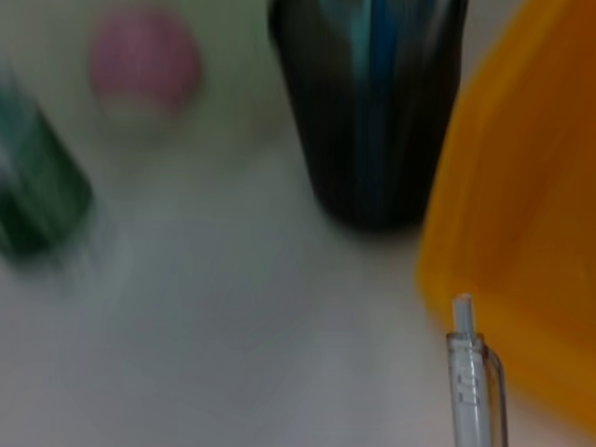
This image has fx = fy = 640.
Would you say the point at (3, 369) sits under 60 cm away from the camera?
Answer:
Yep.
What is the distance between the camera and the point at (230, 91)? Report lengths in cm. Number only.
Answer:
42.3
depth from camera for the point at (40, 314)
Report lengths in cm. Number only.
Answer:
37.6
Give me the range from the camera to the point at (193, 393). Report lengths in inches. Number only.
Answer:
13.1
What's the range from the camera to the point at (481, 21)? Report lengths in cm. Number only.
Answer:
42.6
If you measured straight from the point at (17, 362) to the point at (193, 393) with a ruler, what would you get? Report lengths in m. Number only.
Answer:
0.108
